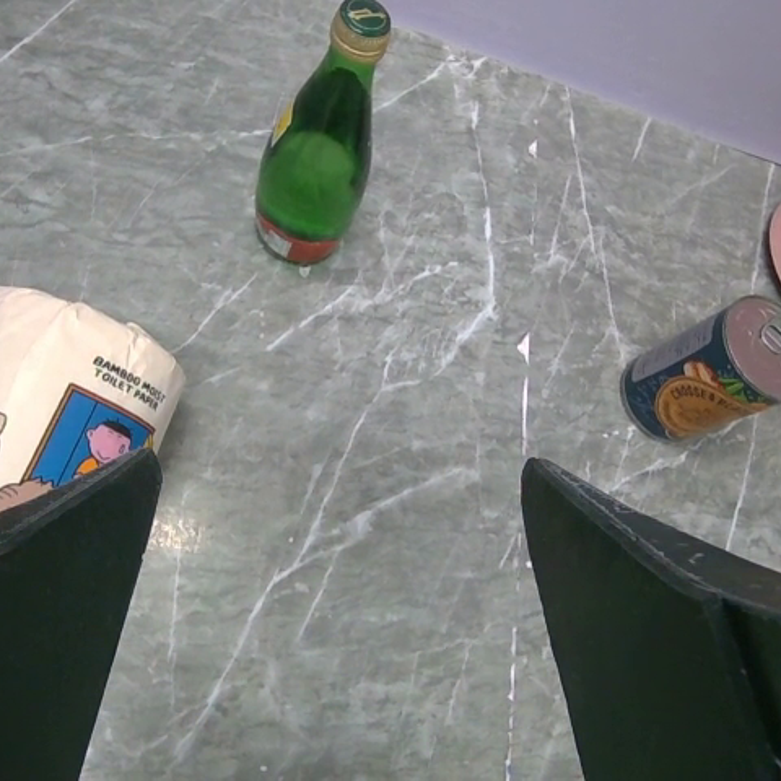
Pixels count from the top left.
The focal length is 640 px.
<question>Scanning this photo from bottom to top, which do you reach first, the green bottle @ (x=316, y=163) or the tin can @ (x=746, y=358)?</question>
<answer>The tin can</answer>
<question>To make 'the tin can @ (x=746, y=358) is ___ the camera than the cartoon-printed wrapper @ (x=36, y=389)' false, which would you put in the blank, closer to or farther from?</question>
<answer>Closer to</answer>
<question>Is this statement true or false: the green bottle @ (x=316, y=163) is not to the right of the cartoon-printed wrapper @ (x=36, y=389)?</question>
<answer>False</answer>
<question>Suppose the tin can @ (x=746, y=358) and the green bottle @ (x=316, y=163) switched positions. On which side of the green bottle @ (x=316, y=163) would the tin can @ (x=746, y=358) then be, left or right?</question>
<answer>Left</answer>
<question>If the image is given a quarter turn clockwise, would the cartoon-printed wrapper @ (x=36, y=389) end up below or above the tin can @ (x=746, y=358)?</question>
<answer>Above</answer>
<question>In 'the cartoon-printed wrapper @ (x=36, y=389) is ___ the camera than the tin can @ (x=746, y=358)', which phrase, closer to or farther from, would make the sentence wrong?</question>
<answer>Farther from</answer>
